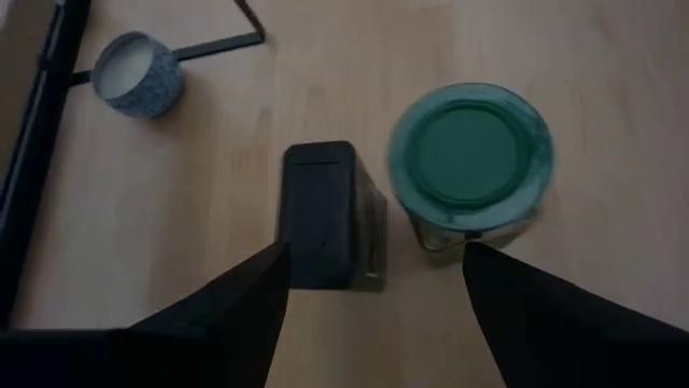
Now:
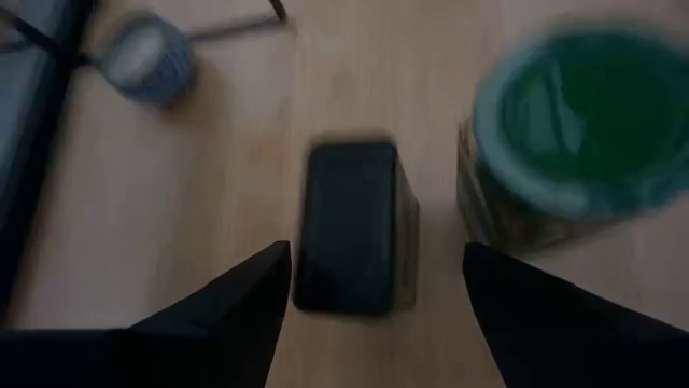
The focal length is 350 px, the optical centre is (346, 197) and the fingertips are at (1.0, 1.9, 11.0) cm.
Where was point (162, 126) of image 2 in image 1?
[152, 139]
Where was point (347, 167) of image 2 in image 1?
[315, 167]
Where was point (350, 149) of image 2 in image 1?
[318, 152]
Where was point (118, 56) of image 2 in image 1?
[110, 74]
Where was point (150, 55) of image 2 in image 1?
[140, 72]
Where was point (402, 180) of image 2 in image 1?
[362, 176]
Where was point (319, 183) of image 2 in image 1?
[292, 180]
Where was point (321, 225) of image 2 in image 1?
[296, 218]
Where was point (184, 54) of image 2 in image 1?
[173, 70]
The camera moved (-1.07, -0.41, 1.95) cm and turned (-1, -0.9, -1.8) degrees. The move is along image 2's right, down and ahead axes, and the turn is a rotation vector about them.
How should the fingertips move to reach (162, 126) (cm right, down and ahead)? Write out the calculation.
Match in image 1: (152, 139)
Lens distortion: small
Corrected for the turn = (152, 139) rotated by (1, 0.9, 1.8) degrees = (161, 127)
Parallax in x = 161 − 162 = -1 px, too small to triangulate
Depth ≈ 25.0 cm
Right of the camera ≈ -13.3 cm
Down from the camera ≈ -5.1 cm
Offset = (right, down, depth) − fingertips = (-13.3, -5.1, 25.0) − (1.0, 1.9, 11.0) = (-14.3, -7.0, 14.0) cm
Between the fingers? no
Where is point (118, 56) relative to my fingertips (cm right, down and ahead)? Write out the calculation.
Match in image 1: (110, 74)
Lens distortion: small
Corrected for the turn = (110, 74) rotated by (1, 0.9, 1.8) degrees = (120, 61)
Parallax in y = 61 − 56 = 5 px, too small to triangulate
Depth ≈ 23.3 cm
Right of the camera ≈ -15.4 cm
Down from the camera ≈ -9.5 cm
Offset = (right, down, depth) − fingertips = (-15.4, -9.5, 23.3) − (1.0, 1.9, 11.0) = (-16.4, -11.4, 12.3) cm
Between the fingers? no
